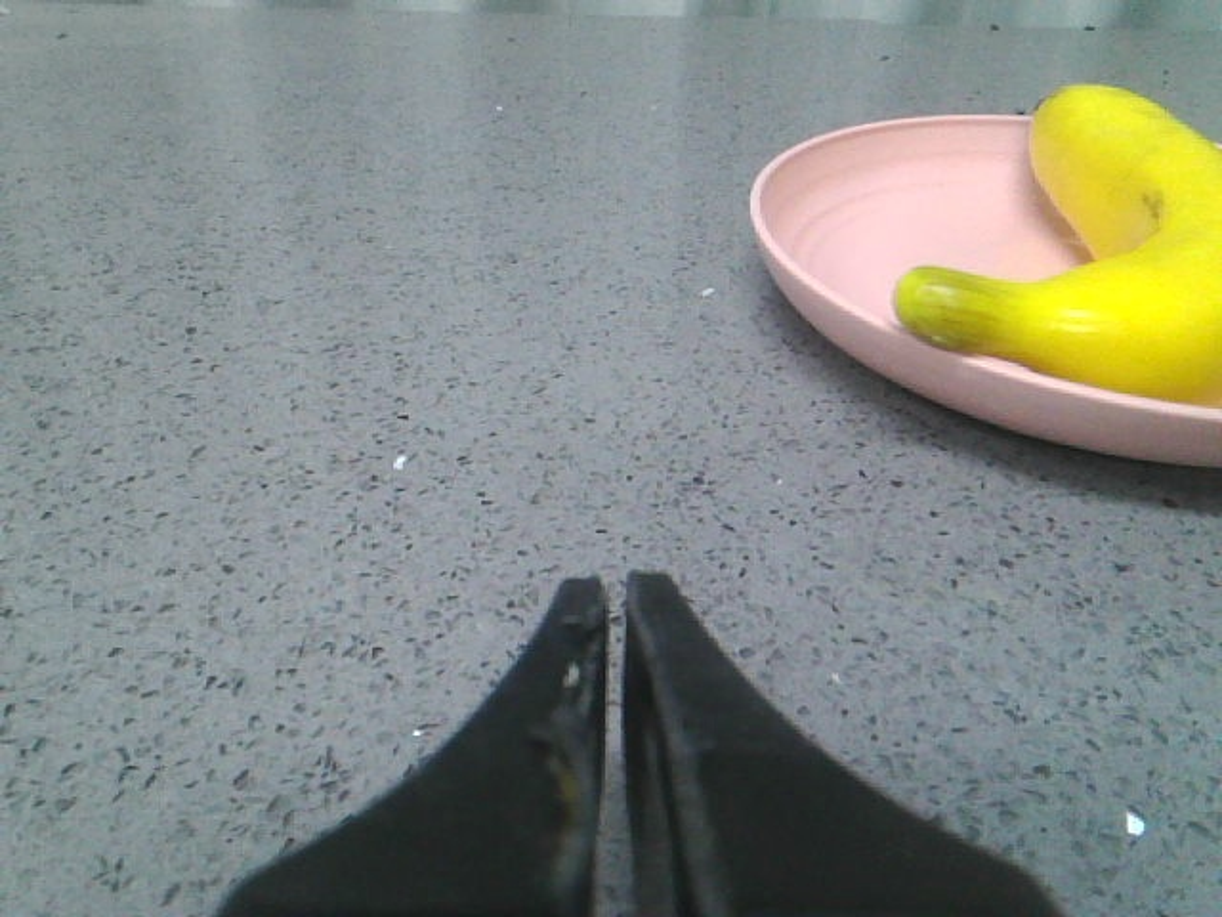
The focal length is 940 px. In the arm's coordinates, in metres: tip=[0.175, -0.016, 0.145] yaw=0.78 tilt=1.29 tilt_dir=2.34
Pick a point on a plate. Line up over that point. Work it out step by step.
Plate: at (860, 230)
Spot straight below the gripper: (586, 853)
Gap right in the picture: about 0.086 m
Gap up in the picture: about 0.215 m
Picture right, in the arm's axes = (cos(yaw), sin(yaw)) = (cos(0.78), sin(0.78)) = (0.711, 0.703)
Picture up, in the arm's axes = (-sin(yaw), cos(yaw)) = (-0.703, 0.711)
Move = gap right * picture right + gap up * picture up = 0.086 * (0.711, 0.703) + 0.215 * (-0.703, 0.711) = (-0.090, 0.213) m
New position = tip + move = (0.175, -0.016) + (-0.090, 0.213) = (0.085, 0.197) m
Distance to move = sqrt((-0.090)^2 + 0.213^2) = 0.231 m
Lined up to begin with (within 0.02 m)? 0.231 >= 0.02, so no
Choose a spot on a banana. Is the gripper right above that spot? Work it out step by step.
Banana: at (1096, 306)
Spot straight below the gripper: (586, 853)
Gap right in the picture: about 0.103 m
Gap up in the picture: about 0.102 m
Picture right, in the arm's axes = (cos(yaw), sin(yaw)) = (cos(0.78), sin(0.78)) = (0.711, 0.703)
Picture up, in the arm's axes = (-sin(yaw), cos(yaw)) = (-0.703, 0.711)
Move = gap right * picture right + gap up * picture up = 0.103 * (0.711, 0.703) + 0.102 * (-0.703, 0.711) = (0.002, 0.145) m
New position = tip + move = (0.175, -0.016) + (0.002, 0.145) = (0.177, 0.129) m
Distance to move = sqrt(0.002^2 + 0.145^2) = 0.145 m
Lined up (within 0.02 m)? 0.145 >= 0.02, so no
